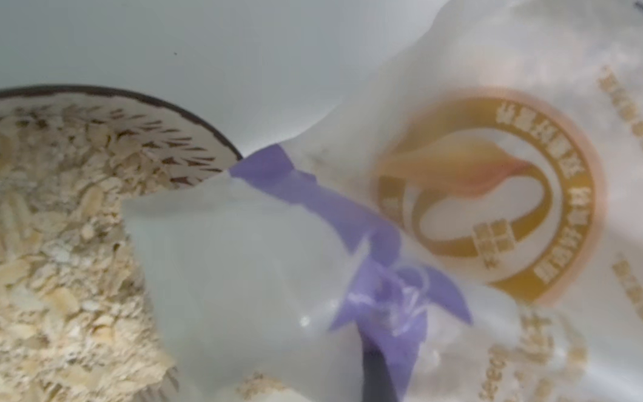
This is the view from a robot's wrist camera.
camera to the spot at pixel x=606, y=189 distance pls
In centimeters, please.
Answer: 7.9 centimeters
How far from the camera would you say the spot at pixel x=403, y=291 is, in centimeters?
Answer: 8.4 centimeters
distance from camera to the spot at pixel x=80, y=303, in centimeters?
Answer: 13.1 centimeters
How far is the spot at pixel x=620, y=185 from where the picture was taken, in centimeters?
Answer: 7.8 centimeters
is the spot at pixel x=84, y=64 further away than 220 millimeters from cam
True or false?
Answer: False
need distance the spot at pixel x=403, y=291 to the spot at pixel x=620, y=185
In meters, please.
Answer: 0.049 meters
